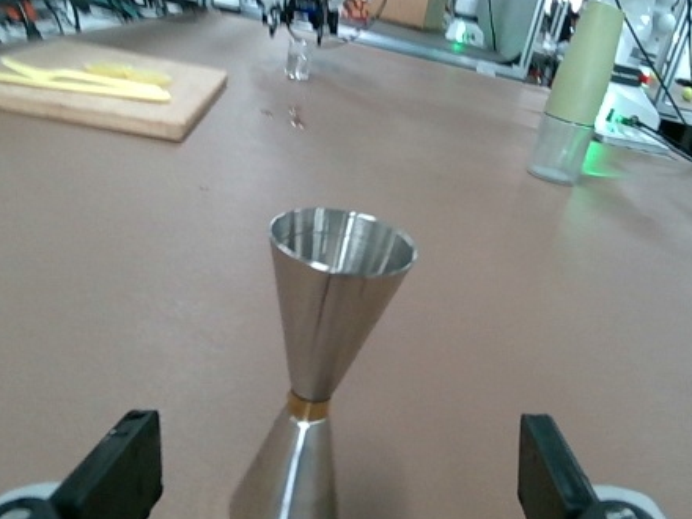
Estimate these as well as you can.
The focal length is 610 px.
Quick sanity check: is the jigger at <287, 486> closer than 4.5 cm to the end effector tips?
no
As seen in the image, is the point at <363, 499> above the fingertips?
no
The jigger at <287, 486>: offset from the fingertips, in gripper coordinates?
2.3 cm to the left; 4.6 cm down; 4.6 cm forward
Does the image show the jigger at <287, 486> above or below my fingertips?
below
